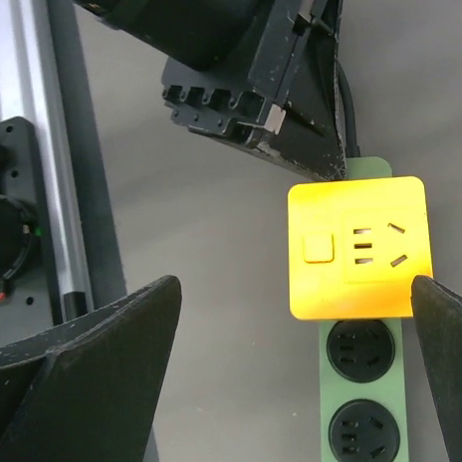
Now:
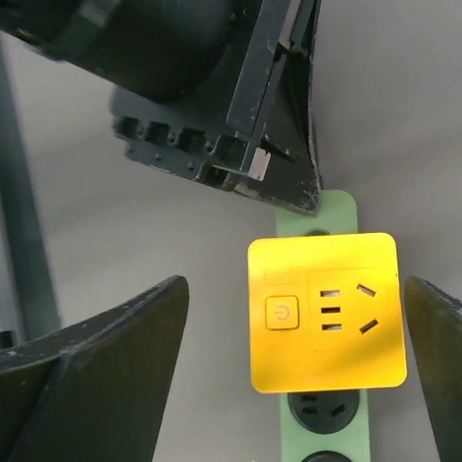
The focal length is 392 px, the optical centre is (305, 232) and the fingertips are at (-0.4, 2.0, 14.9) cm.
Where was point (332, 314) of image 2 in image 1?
[365, 249]
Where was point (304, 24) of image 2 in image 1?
out of view
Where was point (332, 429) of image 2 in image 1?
[368, 378]
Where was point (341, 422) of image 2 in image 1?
[377, 372]
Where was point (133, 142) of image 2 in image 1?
[178, 108]
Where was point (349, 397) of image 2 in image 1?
[385, 348]
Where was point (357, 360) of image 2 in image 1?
[389, 291]
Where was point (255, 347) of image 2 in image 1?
[293, 278]
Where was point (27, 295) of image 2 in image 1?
[96, 263]
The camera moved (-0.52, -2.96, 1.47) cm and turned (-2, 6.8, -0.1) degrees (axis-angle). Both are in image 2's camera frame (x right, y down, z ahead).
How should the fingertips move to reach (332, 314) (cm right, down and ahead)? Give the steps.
Same point in image 1: (365, 249)
Lens distortion: small
Corrected for the turn = (365, 249) rotated by (2, -6.8, 0.1) degrees = (318, 235)
Shift in y = 235 - 314 = -79 px
Pixels from centre = 235 - 232 = 3 px
Depth = (focal length × move down - pixels from centre × move ahead) / shift = (392 × (-2.96) - 3 × 1.47) / (-79) = (-1160.32 - 4.41) / (-79) = -1164.73 / (-79) = 14.7 cm
Right of the camera = (x - centre x) × depth / focal length = (332 - 305) × 14.7 / 392 = 1.0 cm
Down from the camera = (y - centre y) × depth / focal length = (314 - 232) × 14.7 / 392 = 3.1 cm
From the fingertips = (right, down, depth) - fingertips = (1.0, 3.1, 14.7) - (-0.4, 2.0, 14.9) = (1.4, 1.1, -0.2) cm
Between the fingers? yes
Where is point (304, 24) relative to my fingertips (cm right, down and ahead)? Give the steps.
Same point in image 1: out of view, so can't triangulate
Estimated depth ≈ 12.9 cm
Right of the camera = (x - centre x) × depth / focal length = (304 - 305) × 12.9 / 392 = 0.0 cm
Down from the camera = (y - centre y) × depth / focal length = (24 - 232) × 12.9 / 392 = -6.8 cm
From the fingertips = (right, down, depth) - fingertips = (0.0, -6.8, 12.9) - (-0.4, 2.0, 14.9) = (0.4, -8.8, -2.0) cm
Between the fingers? no
